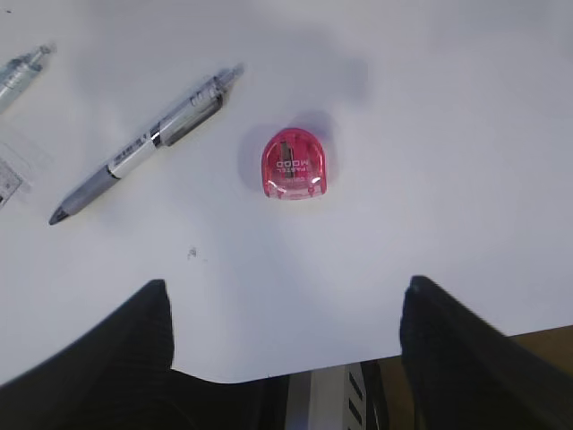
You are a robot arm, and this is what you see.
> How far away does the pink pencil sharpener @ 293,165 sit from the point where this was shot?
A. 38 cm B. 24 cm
B
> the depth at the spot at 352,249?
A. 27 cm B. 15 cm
A
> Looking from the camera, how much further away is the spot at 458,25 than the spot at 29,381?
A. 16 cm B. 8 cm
A
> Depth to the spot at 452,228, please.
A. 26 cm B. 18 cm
A
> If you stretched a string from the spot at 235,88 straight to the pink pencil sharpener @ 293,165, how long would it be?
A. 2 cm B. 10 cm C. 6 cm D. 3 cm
C
